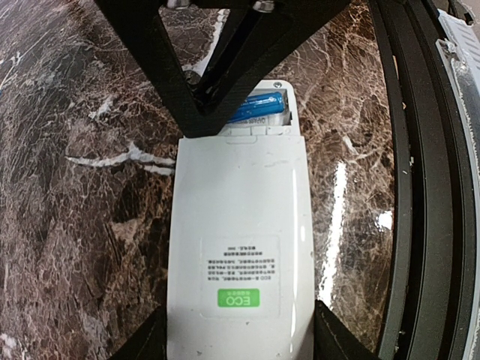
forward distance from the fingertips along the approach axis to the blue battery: 5.4 cm
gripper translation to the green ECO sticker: left 0.4 cm, up 1.5 cm and back 0.2 cm
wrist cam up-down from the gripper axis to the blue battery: up 7.3 cm
